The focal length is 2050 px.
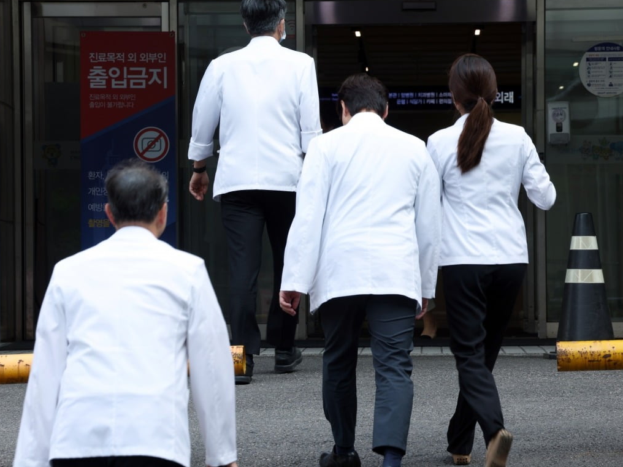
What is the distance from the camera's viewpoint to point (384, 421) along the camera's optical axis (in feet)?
23.6

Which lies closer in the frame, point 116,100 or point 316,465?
point 316,465

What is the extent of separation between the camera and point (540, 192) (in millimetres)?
8007

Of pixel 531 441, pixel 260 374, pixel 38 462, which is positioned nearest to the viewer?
pixel 38 462

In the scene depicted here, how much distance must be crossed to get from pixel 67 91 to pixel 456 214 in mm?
10038

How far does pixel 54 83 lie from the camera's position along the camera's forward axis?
57.7ft

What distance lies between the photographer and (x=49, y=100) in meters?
17.6

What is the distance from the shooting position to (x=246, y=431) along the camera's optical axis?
31.3 ft

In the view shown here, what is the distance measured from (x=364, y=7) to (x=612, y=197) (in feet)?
8.77

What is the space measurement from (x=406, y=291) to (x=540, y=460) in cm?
136

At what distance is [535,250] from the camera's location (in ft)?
57.9

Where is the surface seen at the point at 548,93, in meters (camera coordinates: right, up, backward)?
(2.02, 1.19, -17.45)

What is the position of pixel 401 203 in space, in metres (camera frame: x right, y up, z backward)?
(0.33, 0.11, -7.55)

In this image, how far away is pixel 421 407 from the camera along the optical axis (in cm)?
1082

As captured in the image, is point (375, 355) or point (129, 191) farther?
point (375, 355)

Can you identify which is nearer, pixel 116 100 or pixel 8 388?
pixel 8 388

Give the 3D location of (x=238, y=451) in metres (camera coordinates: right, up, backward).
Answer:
(-0.31, -0.94, -8.82)

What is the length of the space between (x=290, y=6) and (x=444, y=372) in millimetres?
5303

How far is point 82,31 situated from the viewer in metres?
17.3

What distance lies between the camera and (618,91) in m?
17.4

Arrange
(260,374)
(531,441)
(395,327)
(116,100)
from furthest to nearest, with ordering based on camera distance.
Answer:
(116,100), (260,374), (531,441), (395,327)

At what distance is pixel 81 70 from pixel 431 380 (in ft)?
19.8

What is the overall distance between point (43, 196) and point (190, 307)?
12.8m
